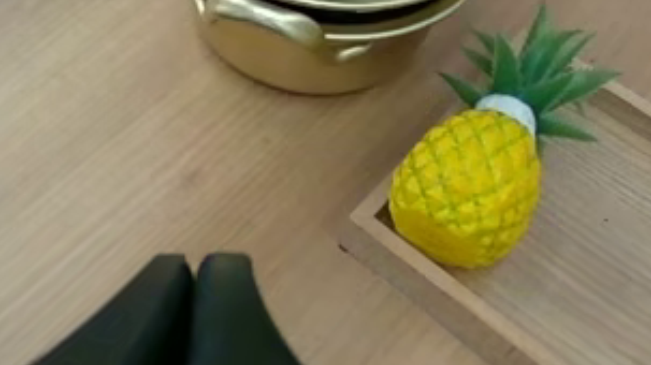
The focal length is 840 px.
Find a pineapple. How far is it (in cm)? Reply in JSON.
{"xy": [467, 185], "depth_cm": 32.8}
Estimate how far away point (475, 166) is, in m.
0.333
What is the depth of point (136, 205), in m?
0.381
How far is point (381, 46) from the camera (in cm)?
39.2
